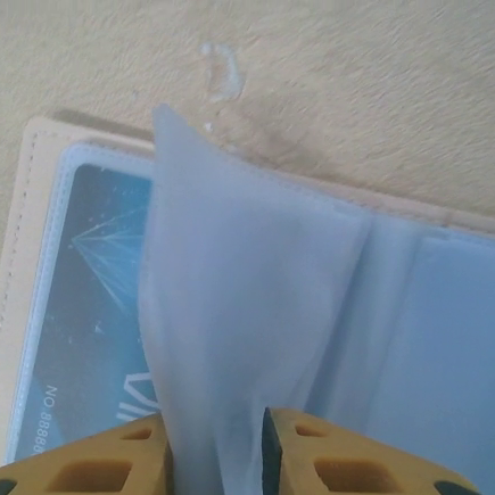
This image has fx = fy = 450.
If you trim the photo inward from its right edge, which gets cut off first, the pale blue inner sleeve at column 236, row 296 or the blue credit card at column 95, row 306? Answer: the pale blue inner sleeve
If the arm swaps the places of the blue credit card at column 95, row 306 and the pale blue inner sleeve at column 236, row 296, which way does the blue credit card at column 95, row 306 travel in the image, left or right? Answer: right
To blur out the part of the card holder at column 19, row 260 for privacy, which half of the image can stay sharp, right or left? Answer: right
